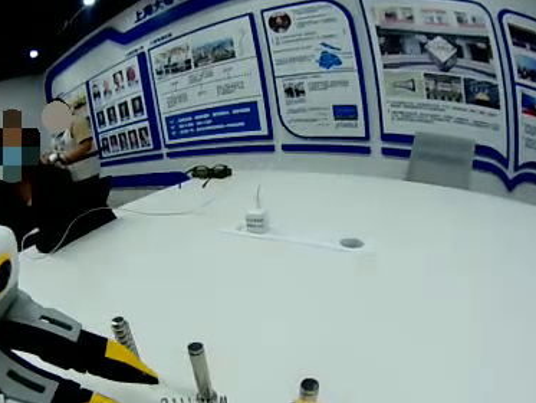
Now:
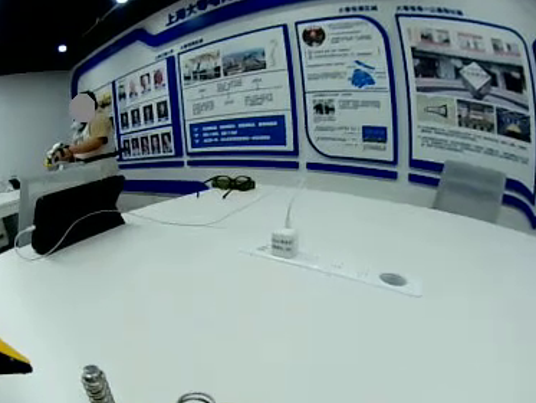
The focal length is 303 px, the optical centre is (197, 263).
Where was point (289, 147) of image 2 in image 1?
[264, 131]
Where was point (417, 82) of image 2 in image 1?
[383, 60]
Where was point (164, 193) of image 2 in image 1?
[146, 186]
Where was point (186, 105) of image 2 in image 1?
[160, 99]
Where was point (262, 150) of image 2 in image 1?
[237, 136]
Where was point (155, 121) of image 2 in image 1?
[131, 117]
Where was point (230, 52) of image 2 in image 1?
[199, 44]
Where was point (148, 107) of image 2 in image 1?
[123, 104]
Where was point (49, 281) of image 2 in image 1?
[59, 276]
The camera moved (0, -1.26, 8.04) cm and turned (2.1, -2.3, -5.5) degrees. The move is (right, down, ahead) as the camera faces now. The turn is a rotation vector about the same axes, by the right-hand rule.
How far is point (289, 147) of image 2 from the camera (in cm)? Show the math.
Same point in image 1: (264, 131)
Lens distortion: too large to triangulate
Estimated depth: about 212.5 cm
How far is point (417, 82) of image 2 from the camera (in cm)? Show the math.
Same point in image 1: (383, 60)
Lens distortion: too large to triangulate
Estimated depth: about 126.0 cm
